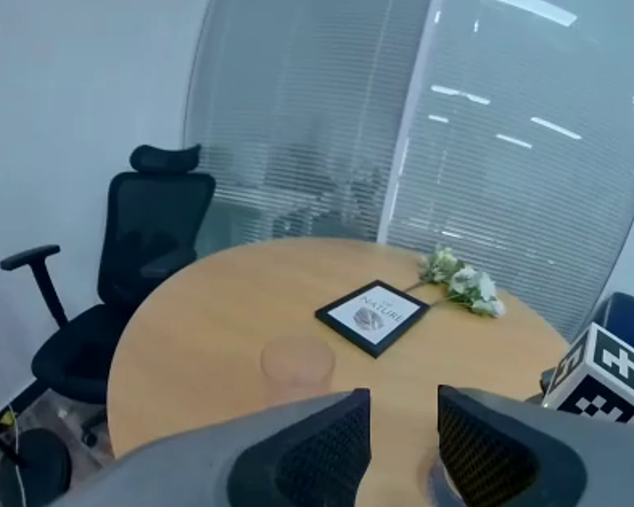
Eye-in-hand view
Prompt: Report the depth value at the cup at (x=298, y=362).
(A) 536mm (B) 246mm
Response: B

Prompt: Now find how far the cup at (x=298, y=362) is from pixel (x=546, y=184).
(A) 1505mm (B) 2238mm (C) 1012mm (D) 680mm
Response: C

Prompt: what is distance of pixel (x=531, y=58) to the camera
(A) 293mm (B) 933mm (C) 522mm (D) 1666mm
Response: C

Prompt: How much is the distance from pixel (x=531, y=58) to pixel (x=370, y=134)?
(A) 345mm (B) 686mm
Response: B

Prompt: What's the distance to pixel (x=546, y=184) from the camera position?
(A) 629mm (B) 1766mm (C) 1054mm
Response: A

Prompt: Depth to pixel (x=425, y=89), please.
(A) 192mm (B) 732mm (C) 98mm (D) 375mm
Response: B

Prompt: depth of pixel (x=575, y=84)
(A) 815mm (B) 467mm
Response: B

